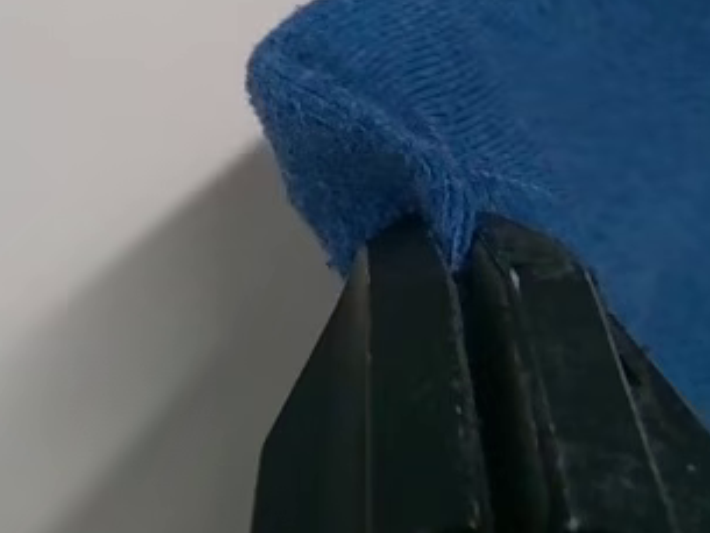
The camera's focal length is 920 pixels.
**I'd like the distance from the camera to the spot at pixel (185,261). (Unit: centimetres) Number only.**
19.0

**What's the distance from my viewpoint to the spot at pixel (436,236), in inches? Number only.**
3.4

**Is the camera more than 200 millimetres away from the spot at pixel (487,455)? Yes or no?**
no

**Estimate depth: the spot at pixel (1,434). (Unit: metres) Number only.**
0.160

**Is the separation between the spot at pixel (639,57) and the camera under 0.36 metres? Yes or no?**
yes

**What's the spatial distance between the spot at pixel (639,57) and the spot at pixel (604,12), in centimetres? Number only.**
1.2

